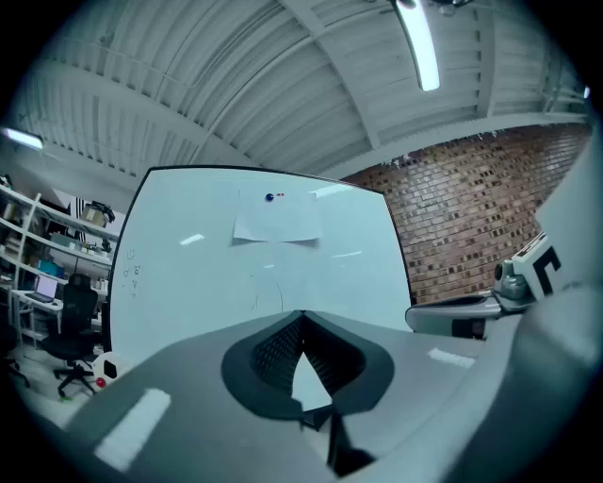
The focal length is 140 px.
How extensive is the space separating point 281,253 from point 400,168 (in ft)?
4.961

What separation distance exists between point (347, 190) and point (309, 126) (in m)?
1.291

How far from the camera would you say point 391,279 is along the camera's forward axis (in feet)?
1.689

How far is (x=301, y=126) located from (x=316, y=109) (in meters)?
0.253

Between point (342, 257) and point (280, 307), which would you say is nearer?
point (280, 307)

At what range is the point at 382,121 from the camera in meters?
1.201

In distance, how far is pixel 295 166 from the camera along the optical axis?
6.155 feet

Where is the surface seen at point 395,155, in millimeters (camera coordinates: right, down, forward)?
(1011, -916, 1230)

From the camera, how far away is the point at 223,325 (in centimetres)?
32.4

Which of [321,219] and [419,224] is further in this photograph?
[419,224]

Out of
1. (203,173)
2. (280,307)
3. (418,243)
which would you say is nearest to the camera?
(280,307)

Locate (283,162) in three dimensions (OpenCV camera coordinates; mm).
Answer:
(-248, -1069, 1807)

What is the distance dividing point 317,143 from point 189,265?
1828 mm

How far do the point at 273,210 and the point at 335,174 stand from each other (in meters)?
1.456

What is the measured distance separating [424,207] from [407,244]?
374mm

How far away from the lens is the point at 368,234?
0.553 meters

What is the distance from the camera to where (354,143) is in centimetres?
153.8

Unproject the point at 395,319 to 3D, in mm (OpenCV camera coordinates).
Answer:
(376, 316, 464)

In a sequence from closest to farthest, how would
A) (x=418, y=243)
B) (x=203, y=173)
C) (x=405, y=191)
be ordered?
(x=203, y=173) < (x=418, y=243) < (x=405, y=191)

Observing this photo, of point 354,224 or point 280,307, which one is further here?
point 354,224

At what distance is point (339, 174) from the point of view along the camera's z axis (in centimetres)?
160.4

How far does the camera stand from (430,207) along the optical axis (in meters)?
0.963

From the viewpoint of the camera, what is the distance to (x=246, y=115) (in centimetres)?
115.9
